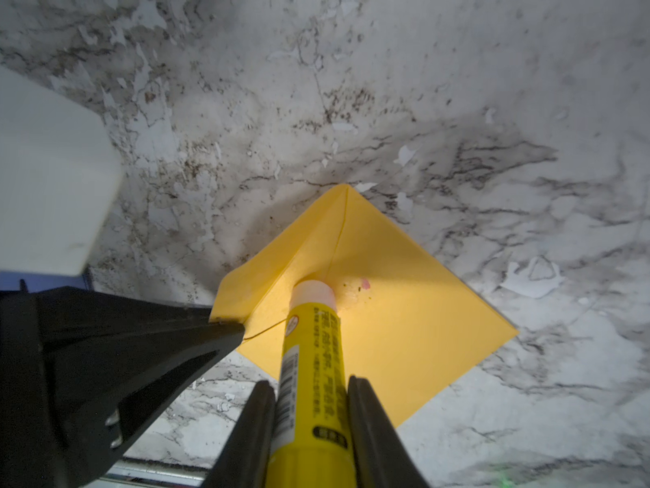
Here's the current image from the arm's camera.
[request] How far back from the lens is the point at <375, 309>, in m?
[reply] 0.137 meters, roughly.
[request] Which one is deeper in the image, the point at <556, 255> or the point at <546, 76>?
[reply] The point at <556, 255> sits farther back.
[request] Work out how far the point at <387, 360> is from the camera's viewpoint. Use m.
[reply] Looks like 0.148 meters.
